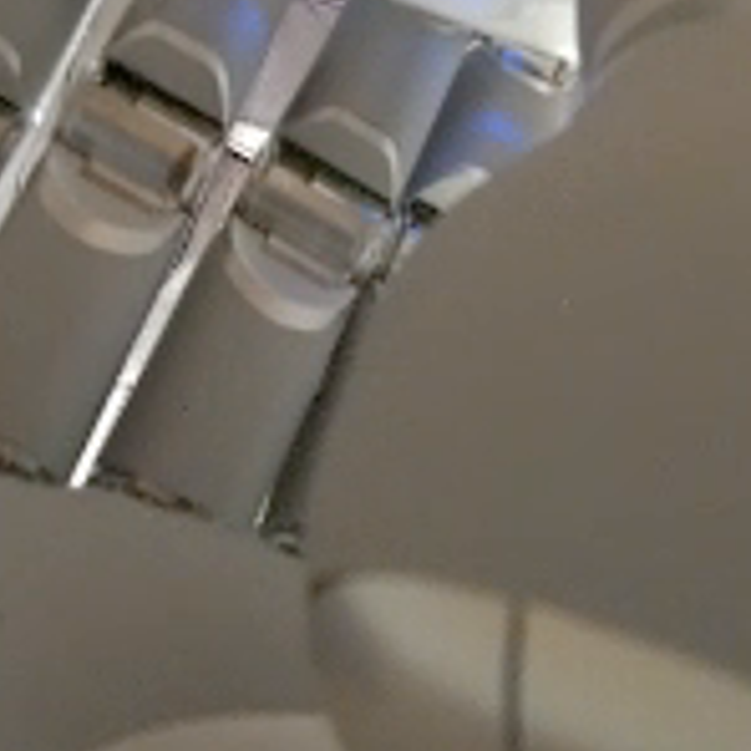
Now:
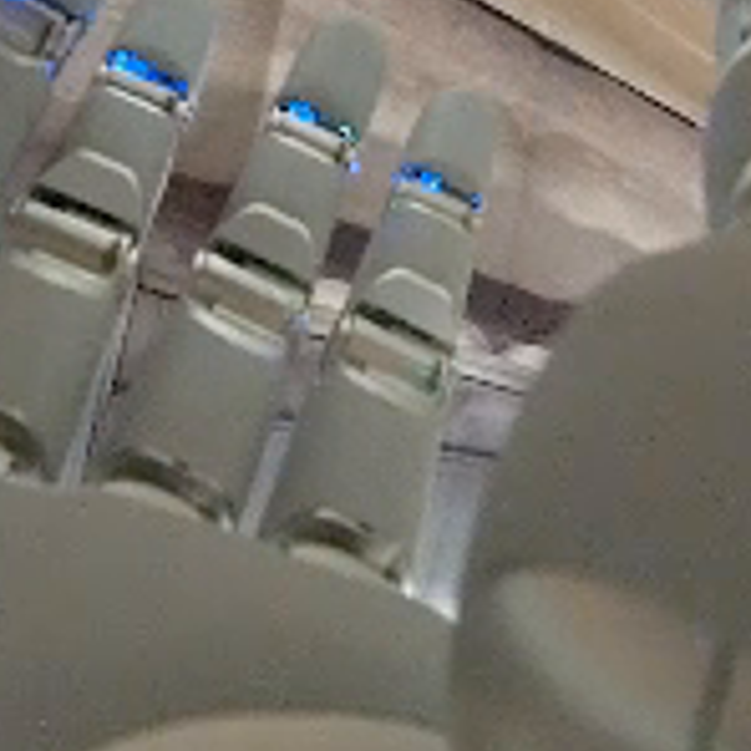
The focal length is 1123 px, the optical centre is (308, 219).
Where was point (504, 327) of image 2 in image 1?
out of view
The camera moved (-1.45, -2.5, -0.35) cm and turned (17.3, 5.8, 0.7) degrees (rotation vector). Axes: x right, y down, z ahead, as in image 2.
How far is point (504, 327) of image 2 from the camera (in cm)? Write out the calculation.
In image 1: out of view, so can't triangulate
Depth ~ 80.3 cm
